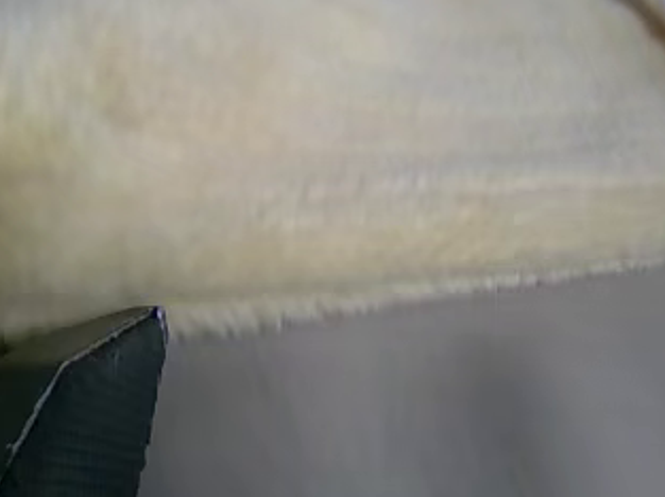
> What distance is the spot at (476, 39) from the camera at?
Somewhere near 0.177 m.
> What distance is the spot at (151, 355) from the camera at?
Somewhere near 0.096 m.
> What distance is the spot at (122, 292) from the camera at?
Somewhere near 0.108 m.
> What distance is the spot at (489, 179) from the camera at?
Somewhere near 0.147 m.
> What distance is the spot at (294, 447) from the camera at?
Somewhere near 0.115 m.
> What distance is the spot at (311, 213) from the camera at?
Somewhere near 0.125 m.
